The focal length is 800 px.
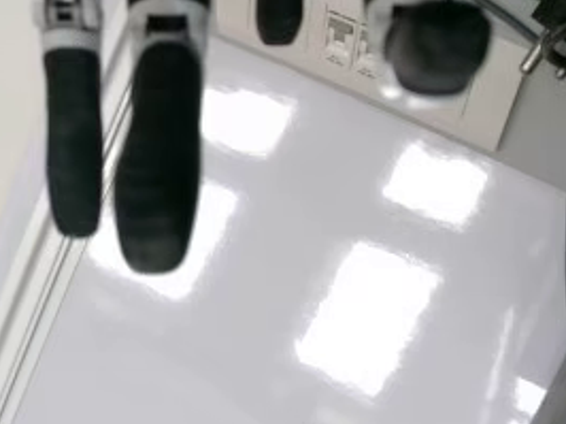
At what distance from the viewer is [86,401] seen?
256 mm

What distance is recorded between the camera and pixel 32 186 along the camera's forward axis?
254 mm

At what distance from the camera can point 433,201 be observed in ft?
0.72

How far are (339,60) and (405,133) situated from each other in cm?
2.7

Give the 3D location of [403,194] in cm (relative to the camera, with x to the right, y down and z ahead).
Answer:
(3.3, -0.4, 22.1)

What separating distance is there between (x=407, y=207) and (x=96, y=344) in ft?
0.35

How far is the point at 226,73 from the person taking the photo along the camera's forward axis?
232mm

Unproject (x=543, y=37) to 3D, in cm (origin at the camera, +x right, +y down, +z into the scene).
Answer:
(5.9, -3.8, 17.2)

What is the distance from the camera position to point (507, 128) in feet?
0.66

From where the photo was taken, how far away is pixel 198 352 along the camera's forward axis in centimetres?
24.5

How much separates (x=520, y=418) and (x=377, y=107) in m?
0.10

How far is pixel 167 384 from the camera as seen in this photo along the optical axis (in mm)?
248

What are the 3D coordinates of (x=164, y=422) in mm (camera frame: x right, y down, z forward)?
(-36, 67, 250)

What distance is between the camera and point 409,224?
0.22m

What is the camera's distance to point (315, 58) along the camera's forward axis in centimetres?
22.1

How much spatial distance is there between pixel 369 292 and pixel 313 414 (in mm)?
41
